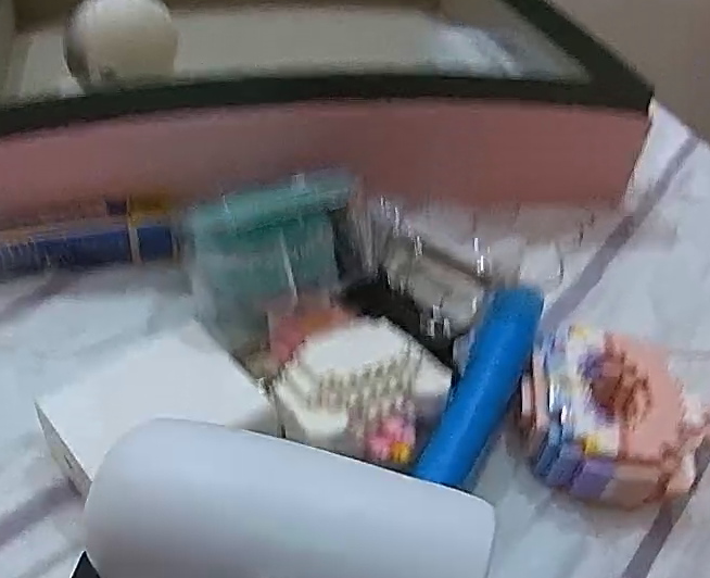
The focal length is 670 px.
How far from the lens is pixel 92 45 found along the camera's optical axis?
213 mm

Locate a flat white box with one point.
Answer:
(156, 400)

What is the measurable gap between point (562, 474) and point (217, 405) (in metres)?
0.096

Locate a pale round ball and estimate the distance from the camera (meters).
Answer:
(124, 30), 0.218 meters

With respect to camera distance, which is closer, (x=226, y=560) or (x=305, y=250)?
(x=226, y=560)

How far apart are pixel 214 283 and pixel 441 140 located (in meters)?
0.110

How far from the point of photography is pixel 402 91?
0.228 meters

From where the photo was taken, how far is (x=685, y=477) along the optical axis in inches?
6.64

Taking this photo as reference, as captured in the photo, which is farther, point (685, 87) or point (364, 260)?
point (685, 87)

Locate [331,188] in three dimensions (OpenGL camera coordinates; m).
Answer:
(-0.006, 0.029, -0.191)

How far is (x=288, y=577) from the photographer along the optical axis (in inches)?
2.77

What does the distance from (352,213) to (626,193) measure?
168mm

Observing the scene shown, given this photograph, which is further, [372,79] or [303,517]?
[372,79]

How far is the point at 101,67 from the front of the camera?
0.215 m

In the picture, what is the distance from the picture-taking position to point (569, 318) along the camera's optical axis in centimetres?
22.8

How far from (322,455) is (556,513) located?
0.370 feet

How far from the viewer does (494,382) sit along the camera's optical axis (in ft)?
0.583

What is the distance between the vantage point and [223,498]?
75 millimetres

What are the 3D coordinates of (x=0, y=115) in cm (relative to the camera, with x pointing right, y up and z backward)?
(-10.8, 5.9, -18.6)
